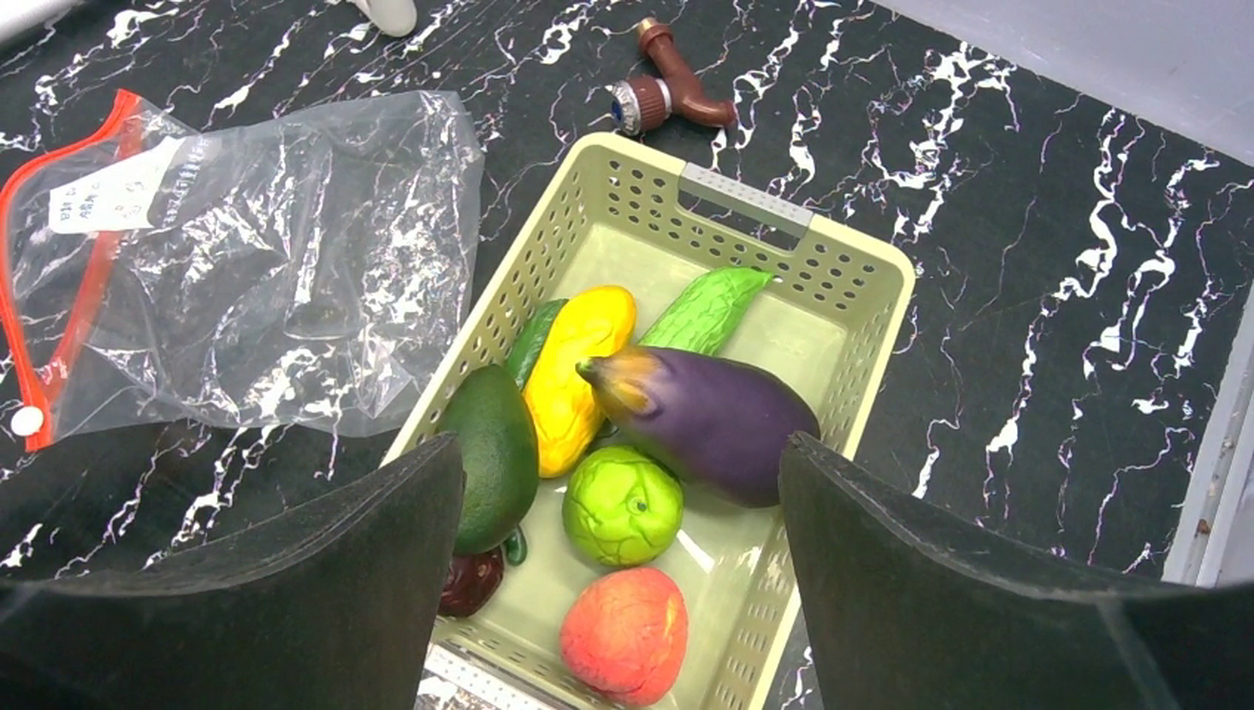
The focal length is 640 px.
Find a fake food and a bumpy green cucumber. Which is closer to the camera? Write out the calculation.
Fake food: at (704, 414), depth ≈ 31.0 cm
Bumpy green cucumber: at (707, 306), depth ≈ 38.6 cm
Depths: 31.0 < 38.6
Closer to the camera: fake food
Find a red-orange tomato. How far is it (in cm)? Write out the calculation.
Position in the image: (630, 632)
Edges: (574, 604), (684, 659)
Size in the image = sqrt((684 - 574)^2 + (659 - 604)^2) = 123 px
Actual size ≈ 6.1 cm
Distance from the camera = focal length * actual size / size in the image = 640 * 6.1 / 123 = 31.7 cm
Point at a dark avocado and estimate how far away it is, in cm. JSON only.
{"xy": [496, 450], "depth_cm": 31.3}
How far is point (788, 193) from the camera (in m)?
0.468
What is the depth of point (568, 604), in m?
0.366
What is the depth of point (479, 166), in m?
0.437
